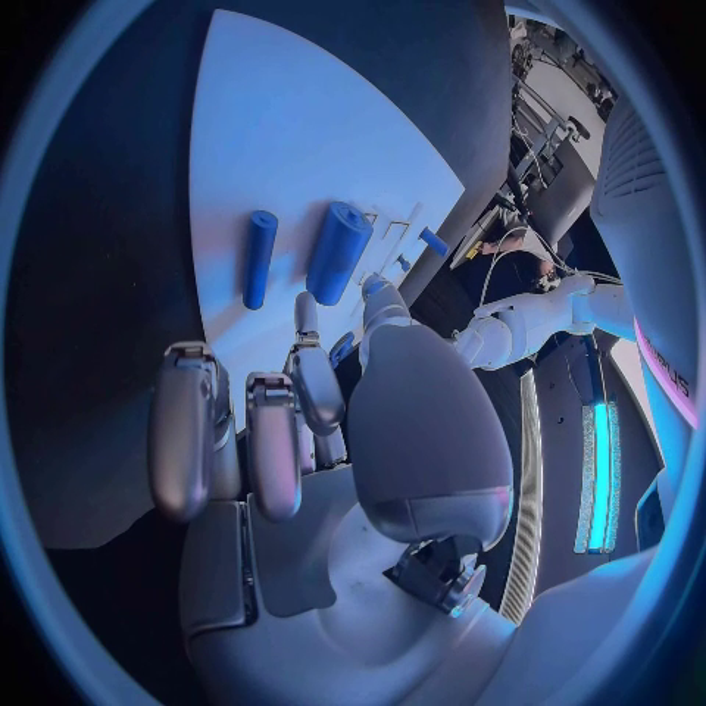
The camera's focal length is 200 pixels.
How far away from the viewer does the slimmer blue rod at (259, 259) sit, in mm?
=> 94 millimetres
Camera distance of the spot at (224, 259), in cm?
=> 9.1 centimetres
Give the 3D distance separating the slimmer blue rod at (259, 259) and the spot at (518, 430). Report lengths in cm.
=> 309.4 centimetres
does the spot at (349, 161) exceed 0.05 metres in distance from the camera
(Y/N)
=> Y
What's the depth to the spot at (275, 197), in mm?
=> 89 millimetres
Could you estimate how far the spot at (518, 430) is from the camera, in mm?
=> 1962 millimetres
